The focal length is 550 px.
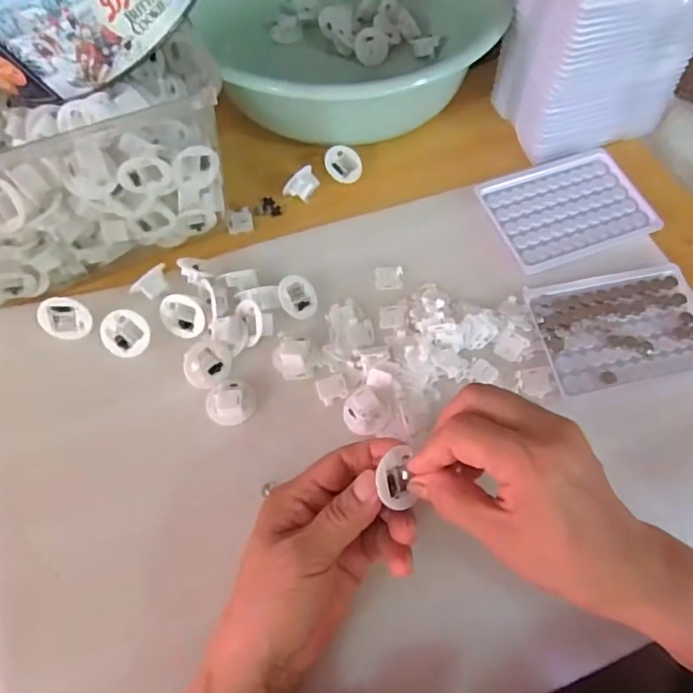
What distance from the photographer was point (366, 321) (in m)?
0.41

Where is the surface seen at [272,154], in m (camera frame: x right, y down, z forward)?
(-0.063, -0.170, 0.507)

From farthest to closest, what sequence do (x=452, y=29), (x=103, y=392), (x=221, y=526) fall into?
(x=452, y=29), (x=103, y=392), (x=221, y=526)

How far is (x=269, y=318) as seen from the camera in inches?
16.02

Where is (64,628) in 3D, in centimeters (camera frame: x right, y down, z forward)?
(-15.6, 15.8, 32.4)

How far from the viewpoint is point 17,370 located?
398 mm

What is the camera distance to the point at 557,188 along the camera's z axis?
46.5 centimetres

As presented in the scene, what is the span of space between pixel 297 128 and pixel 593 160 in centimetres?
26.5

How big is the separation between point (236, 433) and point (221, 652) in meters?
0.14

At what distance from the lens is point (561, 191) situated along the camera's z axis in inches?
18.23

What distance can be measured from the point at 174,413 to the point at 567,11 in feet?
1.32

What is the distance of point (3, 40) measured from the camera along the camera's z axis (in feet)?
1.15

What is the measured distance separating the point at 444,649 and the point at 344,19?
0.59 metres

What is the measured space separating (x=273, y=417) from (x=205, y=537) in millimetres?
87

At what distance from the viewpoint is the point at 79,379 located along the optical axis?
1.322ft

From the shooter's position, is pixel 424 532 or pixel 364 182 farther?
pixel 364 182

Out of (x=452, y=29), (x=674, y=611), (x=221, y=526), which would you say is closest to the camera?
(x=674, y=611)

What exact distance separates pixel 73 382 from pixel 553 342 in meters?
0.34

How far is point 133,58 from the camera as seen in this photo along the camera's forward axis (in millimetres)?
375

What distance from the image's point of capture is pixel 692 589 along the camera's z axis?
23.7 centimetres

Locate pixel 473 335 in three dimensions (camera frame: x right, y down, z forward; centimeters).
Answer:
(9.3, -0.8, 39.7)

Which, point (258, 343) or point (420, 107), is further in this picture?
point (420, 107)

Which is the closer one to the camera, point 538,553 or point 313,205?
point 538,553
